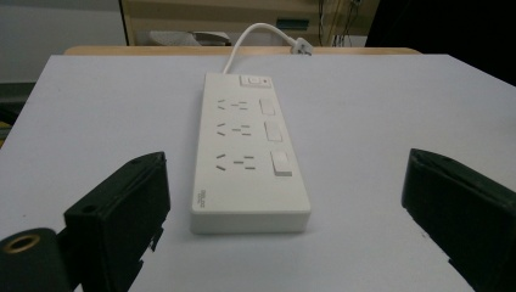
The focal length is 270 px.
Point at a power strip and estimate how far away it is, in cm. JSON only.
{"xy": [250, 198], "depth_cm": 19.1}
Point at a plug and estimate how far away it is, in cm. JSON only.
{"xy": [302, 48], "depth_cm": 50.9}
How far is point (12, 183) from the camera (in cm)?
20.2
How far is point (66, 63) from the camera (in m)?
0.354
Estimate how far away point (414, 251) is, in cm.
20.2
